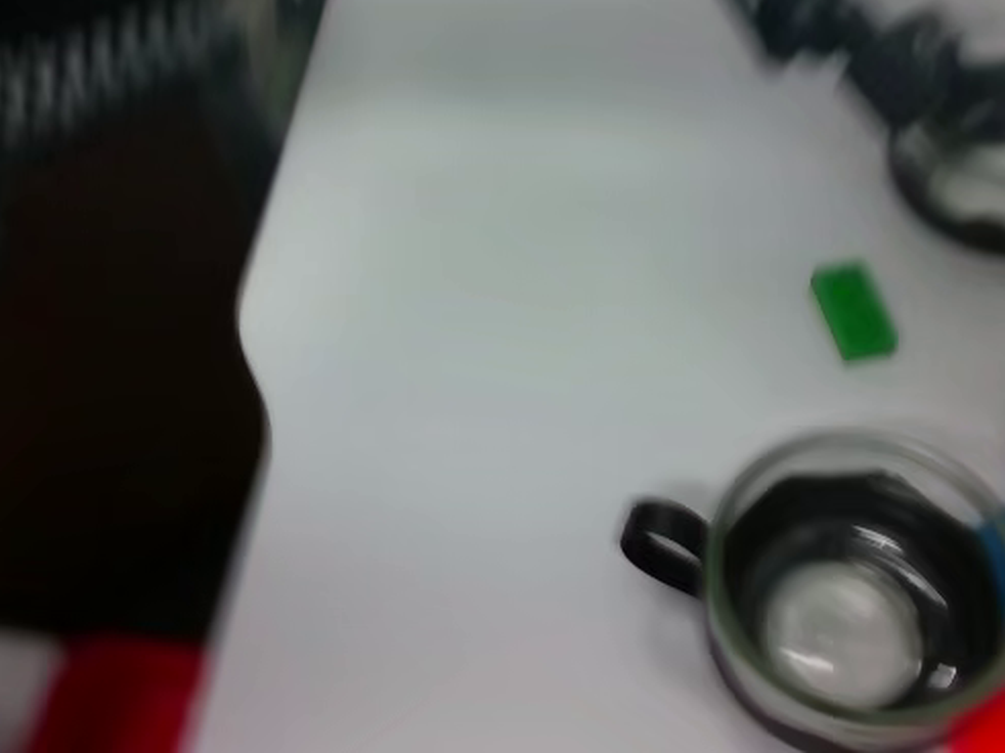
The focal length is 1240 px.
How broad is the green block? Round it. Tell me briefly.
2cm wide.
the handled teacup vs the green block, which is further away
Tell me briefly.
Farther: the green block
